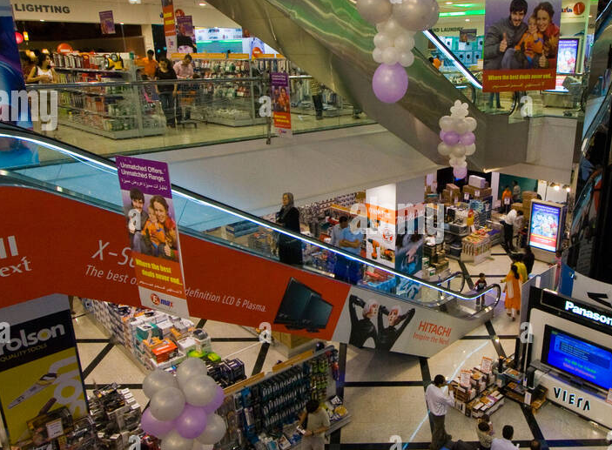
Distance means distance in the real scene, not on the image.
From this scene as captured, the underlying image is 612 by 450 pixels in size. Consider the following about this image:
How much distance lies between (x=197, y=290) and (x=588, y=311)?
5819 mm

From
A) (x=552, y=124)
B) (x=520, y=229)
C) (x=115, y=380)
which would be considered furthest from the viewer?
(x=520, y=229)

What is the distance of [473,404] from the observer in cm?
792

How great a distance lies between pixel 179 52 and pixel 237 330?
18.4 feet

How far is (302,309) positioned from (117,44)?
64.9 ft

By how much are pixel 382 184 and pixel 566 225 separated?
3.71 metres

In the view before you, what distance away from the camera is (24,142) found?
6.20 meters

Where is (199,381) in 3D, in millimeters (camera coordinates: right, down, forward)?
(-1072, 1662, 5711)

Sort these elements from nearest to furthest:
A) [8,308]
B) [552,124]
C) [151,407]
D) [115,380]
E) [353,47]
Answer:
[151,407] < [8,308] < [353,47] < [115,380] < [552,124]

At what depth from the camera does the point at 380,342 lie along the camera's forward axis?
8552 millimetres

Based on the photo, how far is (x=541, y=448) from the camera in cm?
681

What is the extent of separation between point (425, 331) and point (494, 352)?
1591mm

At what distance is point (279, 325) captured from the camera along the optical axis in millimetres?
7105

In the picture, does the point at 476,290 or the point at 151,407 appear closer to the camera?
the point at 151,407

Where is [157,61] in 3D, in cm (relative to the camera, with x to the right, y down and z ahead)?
(-249, -282, 1005)

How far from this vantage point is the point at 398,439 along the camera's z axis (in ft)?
24.5

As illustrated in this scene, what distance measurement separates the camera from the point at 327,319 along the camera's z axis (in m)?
7.66

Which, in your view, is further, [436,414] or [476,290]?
[476,290]

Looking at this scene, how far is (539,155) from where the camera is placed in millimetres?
12382

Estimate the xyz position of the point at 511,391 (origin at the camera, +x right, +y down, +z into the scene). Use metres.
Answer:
(3.47, 2.82, 8.29)

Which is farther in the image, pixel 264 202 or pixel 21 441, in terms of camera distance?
pixel 264 202

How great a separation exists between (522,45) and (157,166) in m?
5.93

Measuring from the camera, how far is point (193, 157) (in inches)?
328
